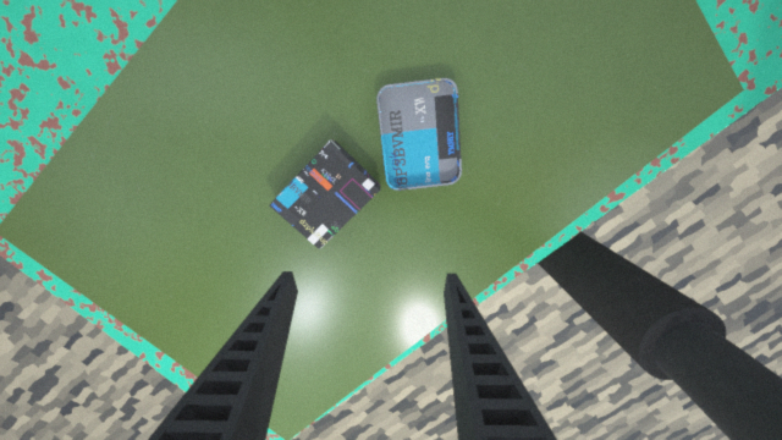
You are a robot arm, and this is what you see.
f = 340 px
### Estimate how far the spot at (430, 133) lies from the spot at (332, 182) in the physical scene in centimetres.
9

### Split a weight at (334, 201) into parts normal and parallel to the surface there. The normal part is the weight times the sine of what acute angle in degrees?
90

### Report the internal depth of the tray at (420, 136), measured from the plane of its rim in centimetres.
1

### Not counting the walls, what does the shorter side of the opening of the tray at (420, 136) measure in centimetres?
6

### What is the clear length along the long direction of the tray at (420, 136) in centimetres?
8

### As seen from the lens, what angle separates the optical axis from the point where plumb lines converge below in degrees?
18

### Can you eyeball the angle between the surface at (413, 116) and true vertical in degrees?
90

